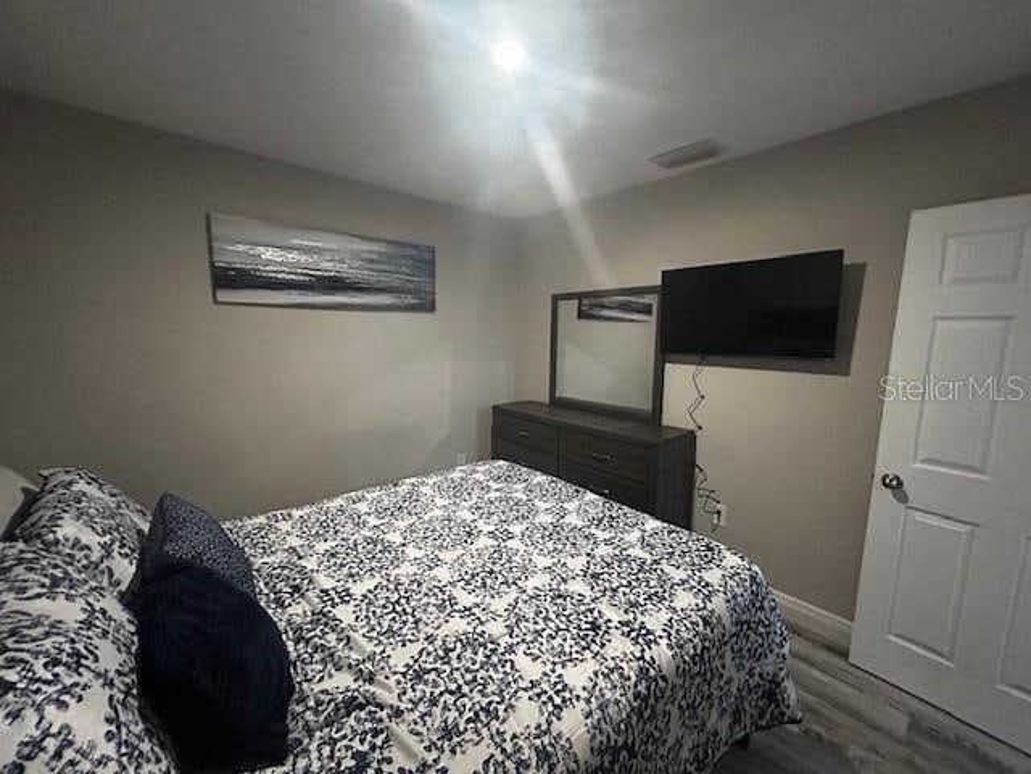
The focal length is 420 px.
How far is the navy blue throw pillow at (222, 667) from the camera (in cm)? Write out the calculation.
Endpoints: (195, 564), (197, 773)
True size ≈ 39.2 cm
Size in pixels = √((197 − 195)² + (773 − 564)²) = 209 px
Distance from the camera = focal length × true size / size in pixels = 420 × 39.2 / 209 = 78.8 cm
